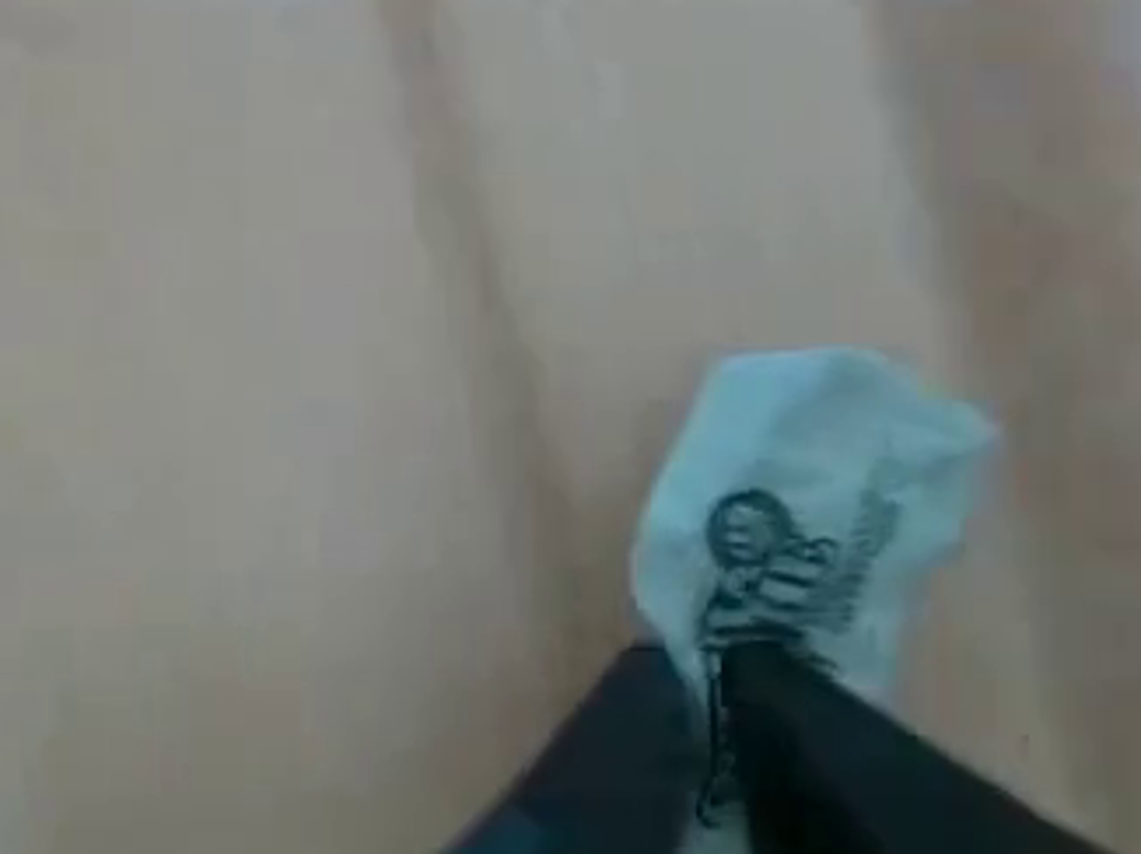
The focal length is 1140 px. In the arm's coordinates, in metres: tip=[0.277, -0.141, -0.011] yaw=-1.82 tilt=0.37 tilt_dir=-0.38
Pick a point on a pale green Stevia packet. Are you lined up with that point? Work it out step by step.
Pale green Stevia packet: at (810, 523)
Going straight down, the gripper lands at: (692, 677)
Error right in the picture ≈ 0.009 m
Error up in the picture ≈ 0.016 m
Picture right, in the arm's axes = (cos(yaw), sin(yaw)) = (cos(-1.82), sin(-1.82)) = (-0.247, -0.969)
Picture up, in the arm's axes = (-sin(yaw), cos(yaw)) = (0.969, -0.247)
Move = error right × picture right + error up × picture up = 0.009 × (-0.247, -0.969) + 0.016 × (0.969, -0.247) = (0.013, -0.013) m
Goal = tip + move = (0.277, -0.141) + (0.013, -0.013) = (0.290, -0.154) m
Distance to move = √(0.013² + (-0.013)²) = 0.018 m
Lined up (within 0.02 m)? 0.018 < 0.02, so yes
